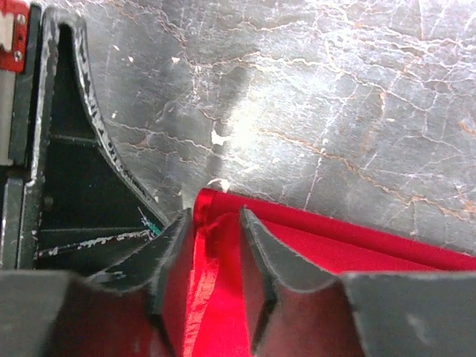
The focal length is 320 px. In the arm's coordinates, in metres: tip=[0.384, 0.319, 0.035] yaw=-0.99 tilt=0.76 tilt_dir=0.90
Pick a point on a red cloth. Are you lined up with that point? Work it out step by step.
Red cloth: at (344, 247)
Going straight down, the gripper lands at: (223, 208)
Gap right in the image: about 0.058 m
Gap up in the image: about -0.014 m
Image right, in the arm's axes = (cos(yaw), sin(yaw)) = (cos(-0.99), sin(-0.99)) = (0.549, -0.836)
Image up, in the arm's axes = (-sin(yaw), cos(yaw)) = (0.836, 0.549)
Move = gap right * image right + gap up * image up = 0.058 * (0.549, -0.836) + (-0.014) * (0.836, 0.549) = (0.020, -0.056) m
Goal = tip + move = (0.384, 0.319) + (0.020, -0.056) = (0.404, 0.263) m
Length of the move = sqrt(0.020^2 + (-0.056)^2) = 0.059 m
Lined up (within 0.02 m)? 0.059 >= 0.02, so no
